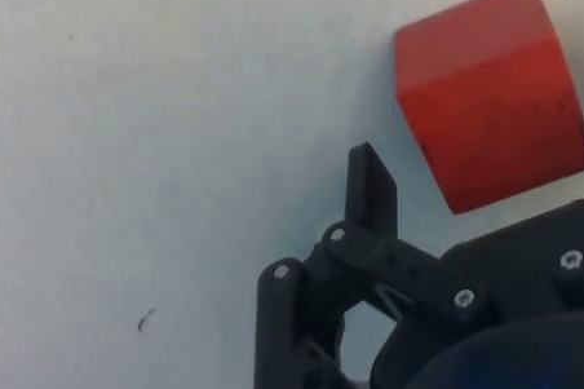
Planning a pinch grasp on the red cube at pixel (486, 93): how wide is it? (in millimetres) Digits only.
49
